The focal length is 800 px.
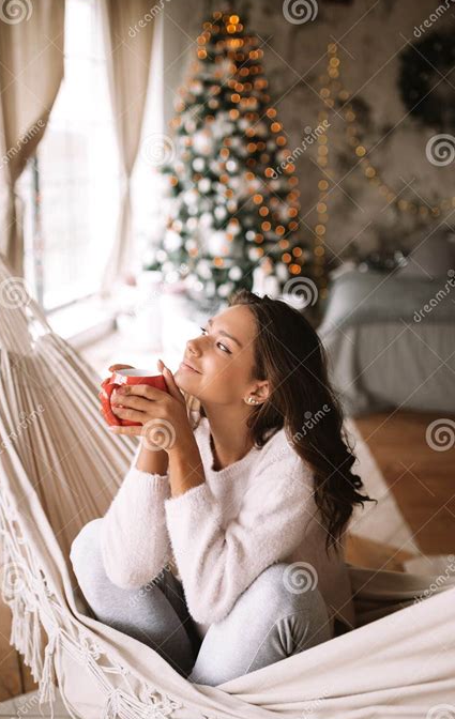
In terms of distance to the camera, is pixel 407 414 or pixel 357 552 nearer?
pixel 357 552

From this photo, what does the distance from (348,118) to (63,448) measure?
371 cm

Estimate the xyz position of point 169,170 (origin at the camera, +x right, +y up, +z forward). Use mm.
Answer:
(-276, 900, 3840)

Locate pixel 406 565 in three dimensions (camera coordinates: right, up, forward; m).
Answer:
(0.41, -0.48, 1.84)

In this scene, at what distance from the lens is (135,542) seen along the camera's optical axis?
1.10 metres

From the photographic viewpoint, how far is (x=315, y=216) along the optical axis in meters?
4.65

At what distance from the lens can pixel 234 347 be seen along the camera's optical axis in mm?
1125

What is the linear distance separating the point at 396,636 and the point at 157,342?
289cm

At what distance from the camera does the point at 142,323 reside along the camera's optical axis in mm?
3716

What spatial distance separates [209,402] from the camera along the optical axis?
3.80ft

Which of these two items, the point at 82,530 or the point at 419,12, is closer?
the point at 82,530

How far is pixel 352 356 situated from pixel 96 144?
5.83 ft

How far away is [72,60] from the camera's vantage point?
362 centimetres

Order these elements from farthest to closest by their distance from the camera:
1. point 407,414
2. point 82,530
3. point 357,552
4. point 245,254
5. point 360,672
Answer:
point 245,254, point 407,414, point 357,552, point 82,530, point 360,672

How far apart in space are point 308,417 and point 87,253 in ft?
9.68

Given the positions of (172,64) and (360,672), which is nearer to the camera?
(360,672)

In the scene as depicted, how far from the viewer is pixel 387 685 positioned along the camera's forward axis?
1.02 m

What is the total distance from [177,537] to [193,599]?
9cm

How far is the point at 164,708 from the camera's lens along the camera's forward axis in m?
1.09

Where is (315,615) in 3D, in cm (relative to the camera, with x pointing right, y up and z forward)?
(11, -33, 103)

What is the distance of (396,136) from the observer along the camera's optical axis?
4.57 m

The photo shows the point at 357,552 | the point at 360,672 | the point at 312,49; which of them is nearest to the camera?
the point at 360,672

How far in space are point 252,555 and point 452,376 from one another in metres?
1.98
